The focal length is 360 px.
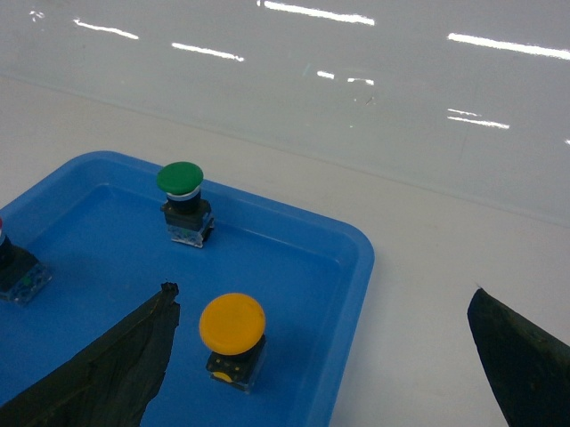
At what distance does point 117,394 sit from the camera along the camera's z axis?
0.075 meters

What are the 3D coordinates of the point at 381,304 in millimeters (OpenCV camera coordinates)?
(78, 71, 304)

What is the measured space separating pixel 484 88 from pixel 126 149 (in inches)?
16.58

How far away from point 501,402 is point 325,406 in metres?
0.153

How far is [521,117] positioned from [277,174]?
273 millimetres

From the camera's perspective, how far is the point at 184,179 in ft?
0.944

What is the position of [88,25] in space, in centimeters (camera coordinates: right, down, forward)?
(-28.5, -27.9, 49.6)

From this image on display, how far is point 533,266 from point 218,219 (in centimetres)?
31.4

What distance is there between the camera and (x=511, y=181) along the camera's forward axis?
15.81 inches

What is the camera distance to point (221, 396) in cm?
24.2

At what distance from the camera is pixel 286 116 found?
45.5 cm

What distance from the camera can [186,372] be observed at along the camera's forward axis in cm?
25.2

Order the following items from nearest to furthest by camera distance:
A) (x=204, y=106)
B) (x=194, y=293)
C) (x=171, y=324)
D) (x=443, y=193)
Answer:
(x=171, y=324)
(x=194, y=293)
(x=443, y=193)
(x=204, y=106)

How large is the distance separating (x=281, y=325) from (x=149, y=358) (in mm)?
206

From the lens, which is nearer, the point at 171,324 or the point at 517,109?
the point at 171,324

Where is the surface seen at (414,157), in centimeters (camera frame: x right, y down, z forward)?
(14.9, -7.7, 42.4)

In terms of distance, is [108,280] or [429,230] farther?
[429,230]

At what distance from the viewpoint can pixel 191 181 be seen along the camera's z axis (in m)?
0.286

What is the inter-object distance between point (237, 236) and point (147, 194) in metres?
0.113

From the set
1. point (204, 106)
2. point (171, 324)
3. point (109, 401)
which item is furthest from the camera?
point (204, 106)

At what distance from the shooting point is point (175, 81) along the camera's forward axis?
48.5cm

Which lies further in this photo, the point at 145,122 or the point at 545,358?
the point at 145,122

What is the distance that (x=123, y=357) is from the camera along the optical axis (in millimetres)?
76
